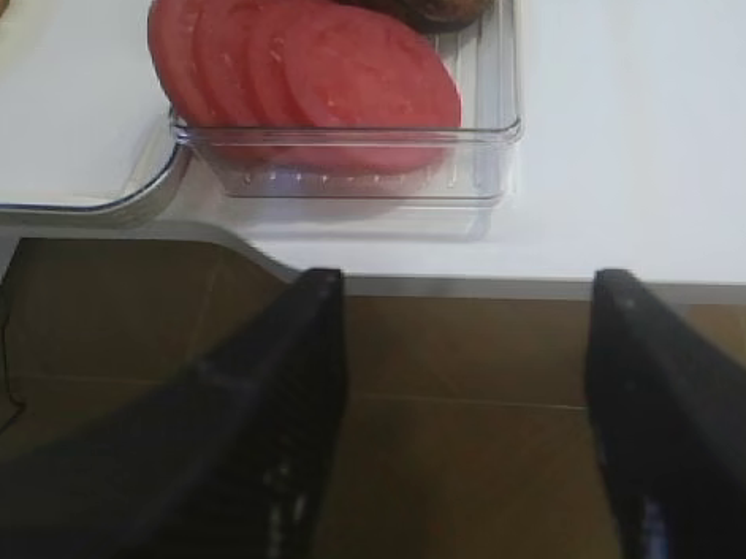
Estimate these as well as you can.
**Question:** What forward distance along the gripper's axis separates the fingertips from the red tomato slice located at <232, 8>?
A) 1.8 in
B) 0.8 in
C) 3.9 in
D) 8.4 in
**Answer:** D

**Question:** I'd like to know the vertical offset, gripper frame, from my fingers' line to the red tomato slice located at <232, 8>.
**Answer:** 0.5 in up.

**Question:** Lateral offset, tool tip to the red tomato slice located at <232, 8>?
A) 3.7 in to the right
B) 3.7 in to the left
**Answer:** B

